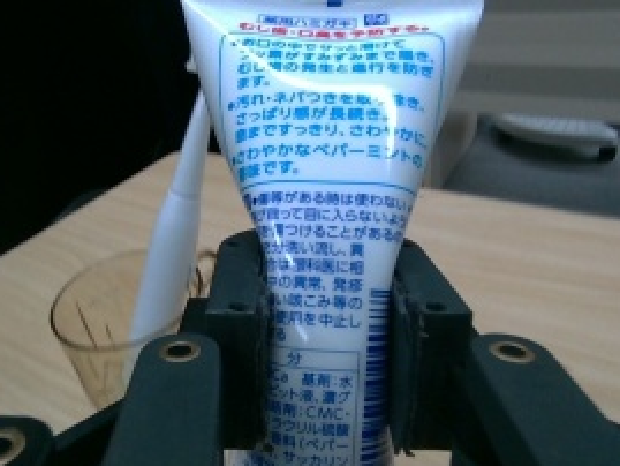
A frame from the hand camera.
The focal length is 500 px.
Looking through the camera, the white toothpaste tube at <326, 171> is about 8.4 cm away.
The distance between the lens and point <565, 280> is 38.0 cm.
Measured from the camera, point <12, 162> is 132.8 cm away.
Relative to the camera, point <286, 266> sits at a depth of 8.6 cm.
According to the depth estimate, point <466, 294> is 37.5 cm from the camera.
